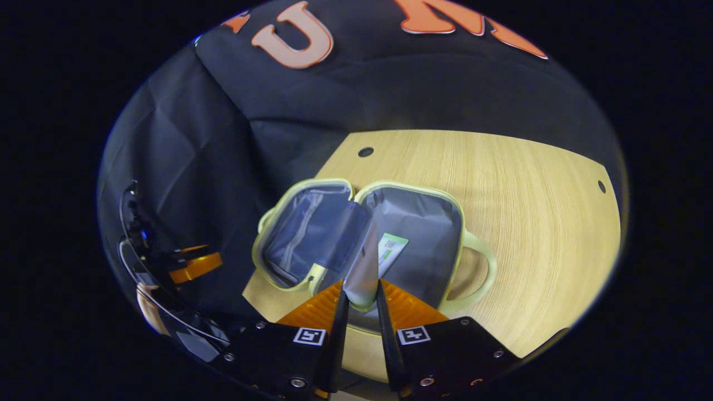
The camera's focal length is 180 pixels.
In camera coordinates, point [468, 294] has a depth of 23.2 cm.
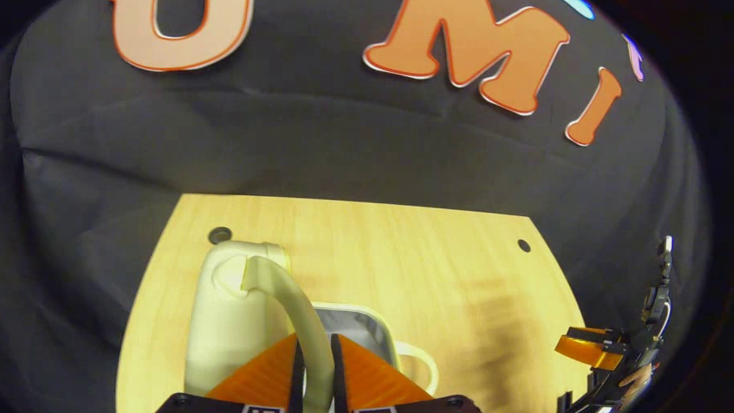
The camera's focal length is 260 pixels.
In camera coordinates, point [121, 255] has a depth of 51.8 cm.
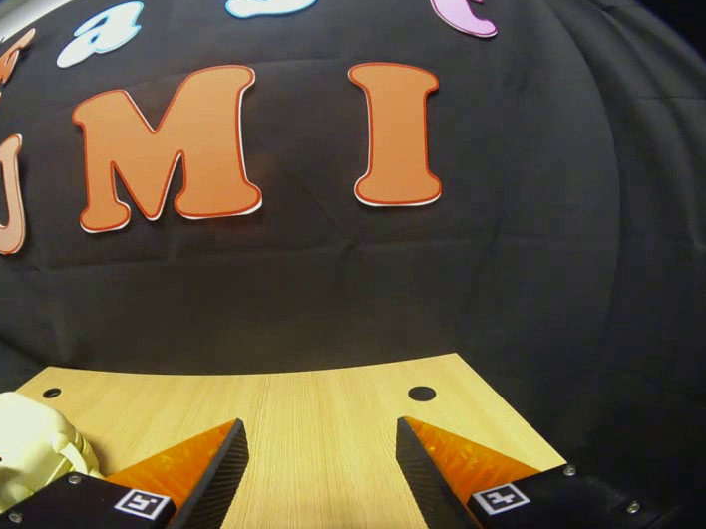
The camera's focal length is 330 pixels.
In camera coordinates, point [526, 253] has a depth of 64.7 cm.
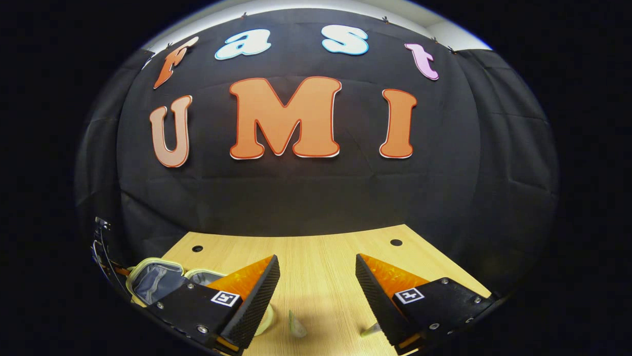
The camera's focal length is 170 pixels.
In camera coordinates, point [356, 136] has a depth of 53.2 cm.
